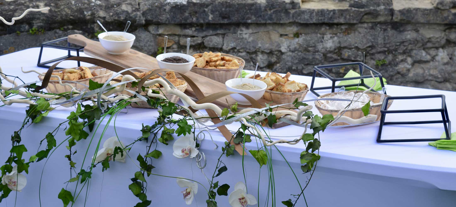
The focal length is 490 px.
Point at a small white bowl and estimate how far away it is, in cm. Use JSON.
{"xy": [247, 92], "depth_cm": 159.0}
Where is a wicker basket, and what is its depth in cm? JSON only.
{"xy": [357, 110], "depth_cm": 152.4}
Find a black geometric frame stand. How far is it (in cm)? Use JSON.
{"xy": [440, 110], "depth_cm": 148.0}
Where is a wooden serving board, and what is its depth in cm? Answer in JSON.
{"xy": [152, 63], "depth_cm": 200.2}
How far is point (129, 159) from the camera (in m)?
1.551
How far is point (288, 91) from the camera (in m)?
1.687
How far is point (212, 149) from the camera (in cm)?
146.5
